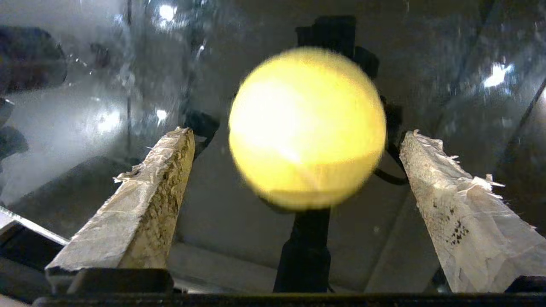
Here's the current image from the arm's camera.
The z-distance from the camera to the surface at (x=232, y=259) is 19.5 cm.
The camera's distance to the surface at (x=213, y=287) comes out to 20.9 cm.
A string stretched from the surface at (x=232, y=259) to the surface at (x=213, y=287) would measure 3.4 cm.
